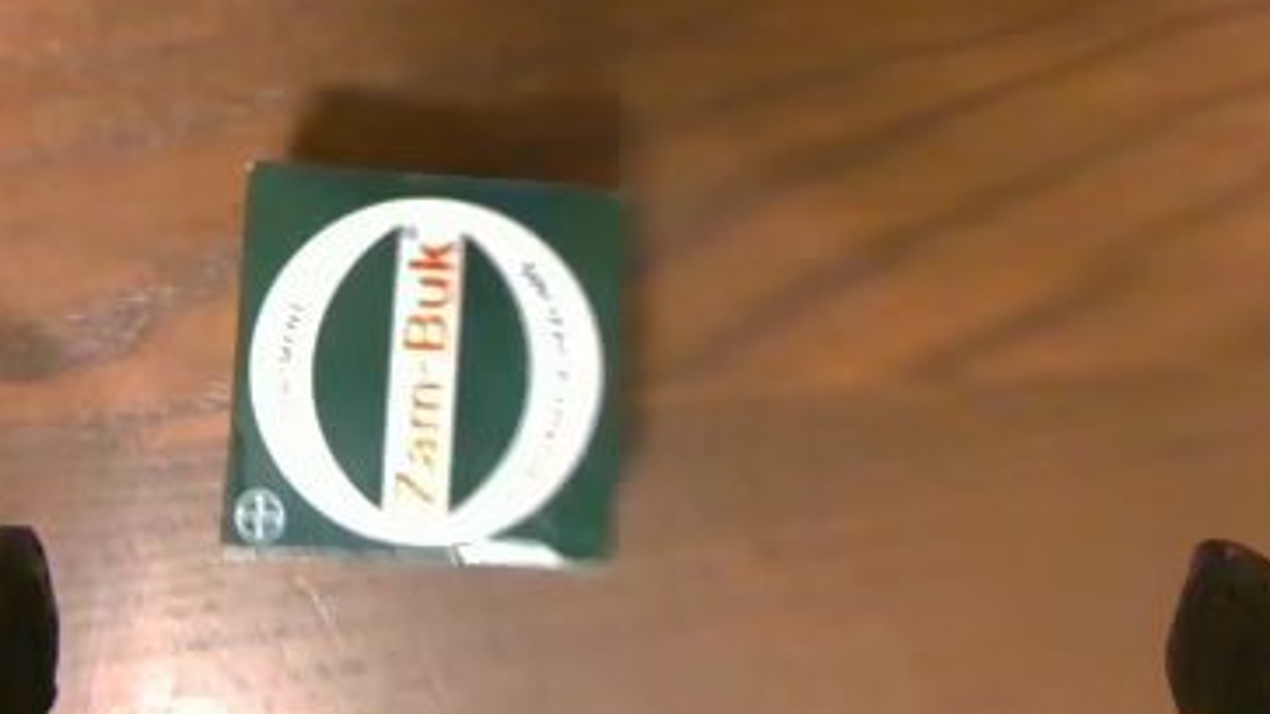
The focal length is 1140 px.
The span of the dark green box from edge to edge is 6.1 cm.
From the lens, the dark green box is about 18.4 cm away.
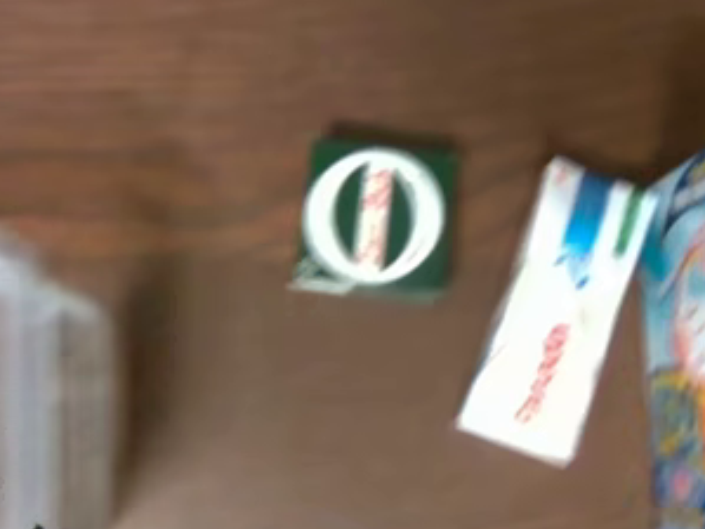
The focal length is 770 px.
The span of the green box from edge to edge is 6.3 cm.
From the lens, the green box is about 32.5 cm away.
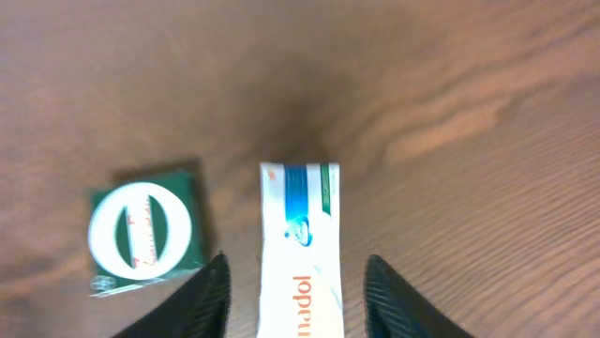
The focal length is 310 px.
From the lens, the white packet is about 17.2 cm away.
